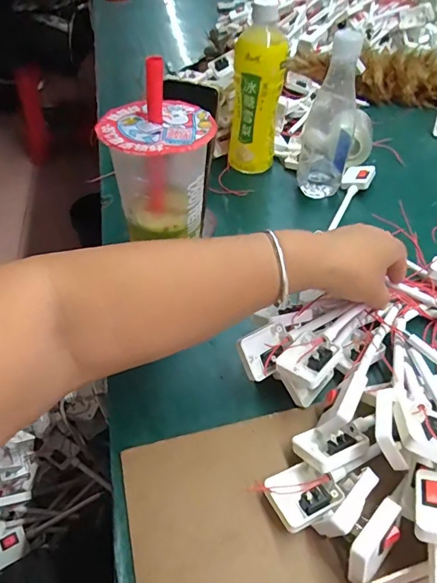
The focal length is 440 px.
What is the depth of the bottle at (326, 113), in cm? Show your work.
Edge pixels: (354, 30), (311, 199)
Physical size ~ 21.8 cm
Size in pixels = sqrt((354 - 311)**2 + (199 - 30)**2) = 174 px
Distance = focal length * physical size / size in pixels = 440 * 21.8 / 174 = 55.1 cm
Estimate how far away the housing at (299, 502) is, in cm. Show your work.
Edge pixels: (274, 511), (342, 468)
Physical size ~ 5.8 cm
Size in pixels = sqrt((342 - 274)**2 + (511 - 468)**2) = 80 px
Distance = focal length * physical size / size in pixels = 440 * 5.8 / 80 = 31.9 cm
